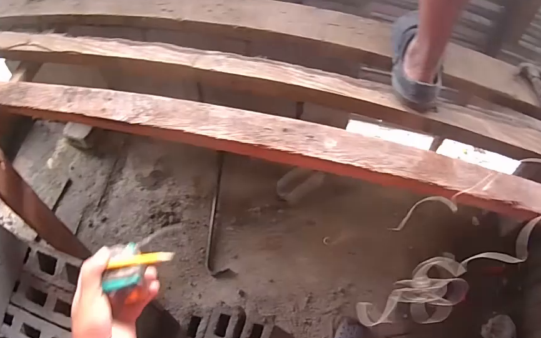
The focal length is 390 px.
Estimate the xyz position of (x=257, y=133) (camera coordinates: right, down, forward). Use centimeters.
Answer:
(-2.2, -6.1, 66.4)

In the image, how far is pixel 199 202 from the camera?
1.691 metres

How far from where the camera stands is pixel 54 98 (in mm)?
724

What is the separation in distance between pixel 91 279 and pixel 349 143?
1.521ft

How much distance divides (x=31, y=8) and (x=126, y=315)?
0.982 meters

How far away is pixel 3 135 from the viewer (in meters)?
1.640

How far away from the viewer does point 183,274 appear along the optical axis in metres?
1.525

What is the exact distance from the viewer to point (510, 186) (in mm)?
616

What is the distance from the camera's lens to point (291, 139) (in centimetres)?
65.7

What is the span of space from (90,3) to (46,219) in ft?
2.007

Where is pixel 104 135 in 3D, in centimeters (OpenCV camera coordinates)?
(-81.9, -17.9, 177.8)

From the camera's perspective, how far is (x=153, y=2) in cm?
85.6

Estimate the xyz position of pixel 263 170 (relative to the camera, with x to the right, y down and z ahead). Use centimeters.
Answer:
(-2.9, 0.6, 173.4)

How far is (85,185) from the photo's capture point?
1714 mm

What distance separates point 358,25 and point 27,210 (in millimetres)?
953

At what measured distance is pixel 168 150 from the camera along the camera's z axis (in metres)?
1.767
